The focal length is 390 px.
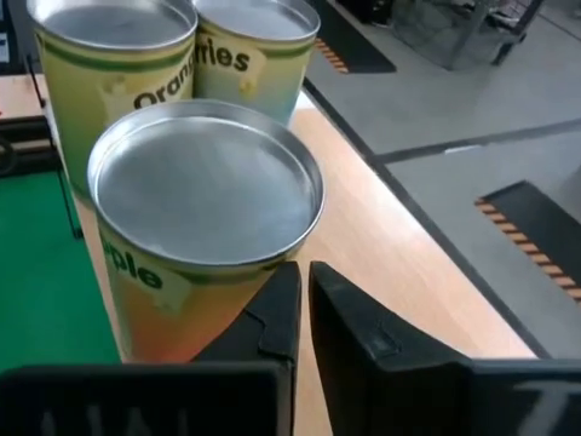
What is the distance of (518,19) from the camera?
303.1 cm

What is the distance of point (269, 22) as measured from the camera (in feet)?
0.59

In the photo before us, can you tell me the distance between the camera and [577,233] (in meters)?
1.91

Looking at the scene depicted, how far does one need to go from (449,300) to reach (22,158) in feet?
1.33

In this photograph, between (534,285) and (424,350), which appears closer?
(424,350)

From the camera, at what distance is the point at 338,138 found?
0.30 metres

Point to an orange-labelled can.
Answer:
[202, 224]

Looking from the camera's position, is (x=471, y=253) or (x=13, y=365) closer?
(x=13, y=365)

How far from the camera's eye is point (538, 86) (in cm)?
298.3

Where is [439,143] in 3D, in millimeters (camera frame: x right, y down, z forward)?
(813, -407, 2175)

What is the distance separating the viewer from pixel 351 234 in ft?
0.79

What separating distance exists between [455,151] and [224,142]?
7.357 ft

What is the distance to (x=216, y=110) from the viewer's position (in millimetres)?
138

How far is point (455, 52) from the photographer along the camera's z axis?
282.9 centimetres

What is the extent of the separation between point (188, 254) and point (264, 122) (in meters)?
0.06

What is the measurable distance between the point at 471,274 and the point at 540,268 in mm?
354

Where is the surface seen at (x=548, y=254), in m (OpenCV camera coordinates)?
(1.129, 0.161, 1.762)

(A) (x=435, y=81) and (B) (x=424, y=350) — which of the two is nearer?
(B) (x=424, y=350)
